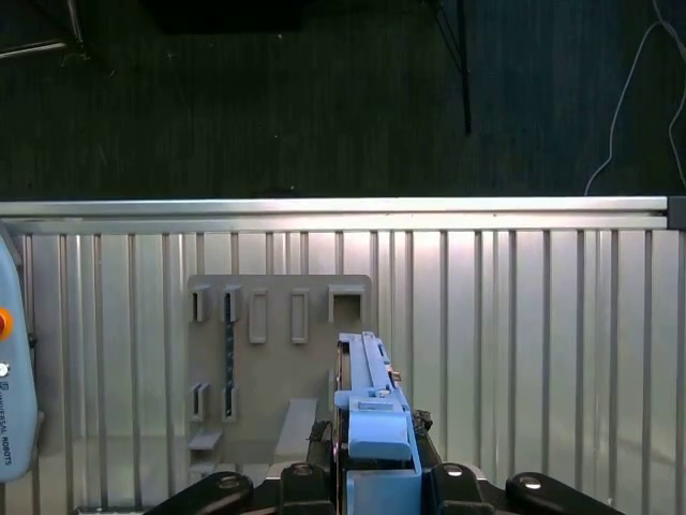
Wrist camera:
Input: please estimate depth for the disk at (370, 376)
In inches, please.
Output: I'd estimate 7.2 inches.
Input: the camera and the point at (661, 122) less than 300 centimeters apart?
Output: Yes
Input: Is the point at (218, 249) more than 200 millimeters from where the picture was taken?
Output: Yes
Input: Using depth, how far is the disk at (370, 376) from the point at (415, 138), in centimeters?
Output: About 119.5 centimeters.
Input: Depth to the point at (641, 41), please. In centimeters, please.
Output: It's about 130.3 centimeters away.
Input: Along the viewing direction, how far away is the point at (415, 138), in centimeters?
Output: Roughly 128.2 centimeters.
